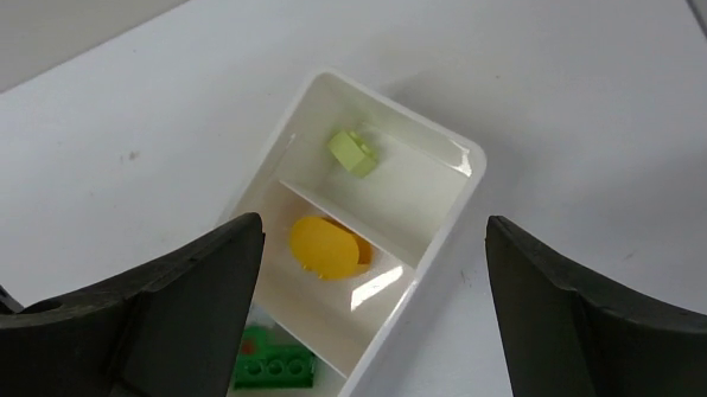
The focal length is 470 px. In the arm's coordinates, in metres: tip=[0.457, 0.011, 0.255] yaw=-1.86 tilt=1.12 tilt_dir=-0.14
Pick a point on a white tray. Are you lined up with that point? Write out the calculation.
White tray: pixel (405, 207)
Going straight down, the gripper lands at: (472, 253)
Offset right in the image ≈ -0.053 m
Offset up in the image ≈ 0.037 m
Image right, in the arm's axes = (cos(yaw), sin(yaw)) = (cos(-1.86), sin(-1.86)) = (-0.285, -0.958)
Image up, in the arm's axes = (-sin(yaw), cos(yaw)) = (0.958, -0.285)
Move = offset right * image right + offset up * image up = -0.053 * (-0.285, -0.958) + 0.037 * (0.958, -0.285) = (0.051, 0.040) m
Goal = tip + move = (0.457, 0.011) + (0.051, 0.040) = (0.508, 0.051) m
Length of the move = sqrt(0.051^2 + 0.040^2) = 0.065 m
Lined up (within 0.02 m)? 0.065 >= 0.02, so no
